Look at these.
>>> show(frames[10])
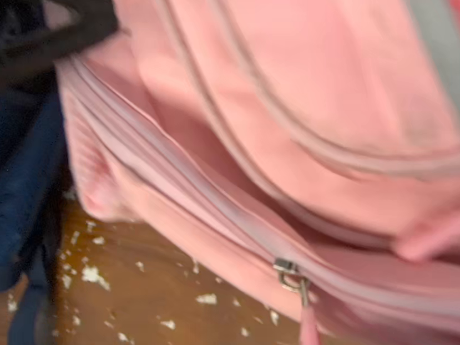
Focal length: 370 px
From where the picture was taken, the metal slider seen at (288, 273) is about 10.8 centimeters away.
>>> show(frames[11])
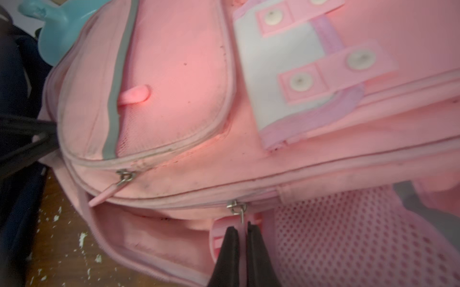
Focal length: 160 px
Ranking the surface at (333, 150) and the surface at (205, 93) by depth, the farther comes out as the surface at (205, 93).
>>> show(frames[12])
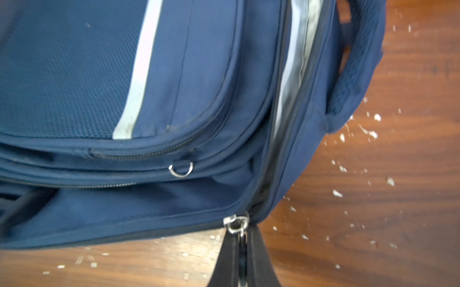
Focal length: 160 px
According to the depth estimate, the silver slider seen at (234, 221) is 8.7 centimeters from the camera.
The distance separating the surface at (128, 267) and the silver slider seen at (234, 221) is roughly 16.1 centimeters.
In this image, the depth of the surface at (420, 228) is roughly 13.5 centimeters.
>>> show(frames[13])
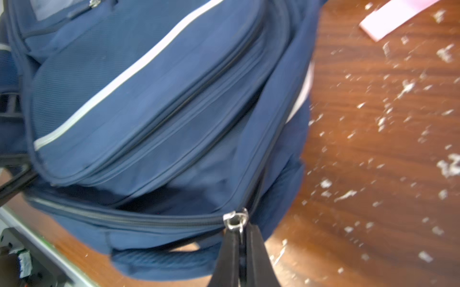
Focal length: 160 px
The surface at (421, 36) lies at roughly 17.5 centimeters from the camera.
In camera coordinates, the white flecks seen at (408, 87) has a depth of 16.8 centimeters.
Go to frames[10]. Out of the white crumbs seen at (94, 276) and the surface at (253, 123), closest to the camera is the surface at (253, 123).
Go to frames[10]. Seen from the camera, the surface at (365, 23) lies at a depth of 8.8 centimeters.
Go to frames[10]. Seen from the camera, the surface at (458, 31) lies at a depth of 7.5 centimeters.
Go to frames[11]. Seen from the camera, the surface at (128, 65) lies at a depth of 13.1 centimeters.
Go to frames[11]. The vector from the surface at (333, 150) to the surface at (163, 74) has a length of 12.3 centimeters.
